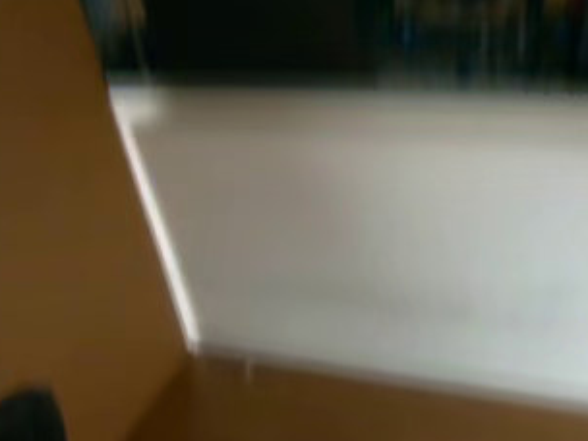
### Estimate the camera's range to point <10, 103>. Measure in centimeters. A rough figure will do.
About 68 cm

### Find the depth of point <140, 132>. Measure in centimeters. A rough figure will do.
About 83 cm

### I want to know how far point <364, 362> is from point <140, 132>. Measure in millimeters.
About 430 mm

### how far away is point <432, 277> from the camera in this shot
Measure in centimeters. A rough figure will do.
About 76 cm

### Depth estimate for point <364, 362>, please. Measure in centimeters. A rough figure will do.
About 88 cm

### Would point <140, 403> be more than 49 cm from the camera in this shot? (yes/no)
Yes

